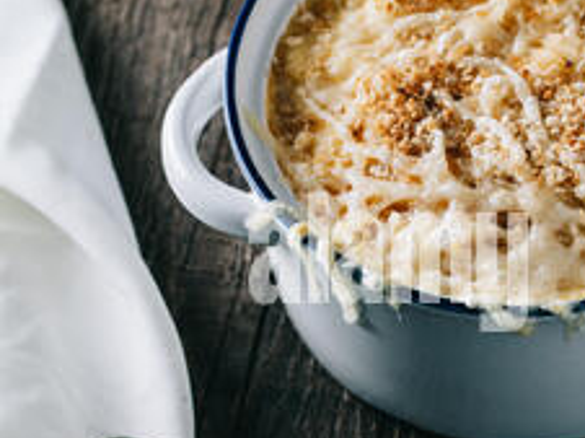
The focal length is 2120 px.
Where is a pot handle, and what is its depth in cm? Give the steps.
Position in the image: (187, 154)
Edge pixels: (187, 79), (216, 229)
Size in the image = √((216 − 187)² + (229 − 79)²) = 153 px
True size ≈ 4.0 cm
Depth = focal length × true size ÷ size in the image = 2120 × 4.0 ÷ 153 = 55.4 cm
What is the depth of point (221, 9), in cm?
69.5
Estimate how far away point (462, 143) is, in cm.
56.6
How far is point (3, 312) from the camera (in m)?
0.599
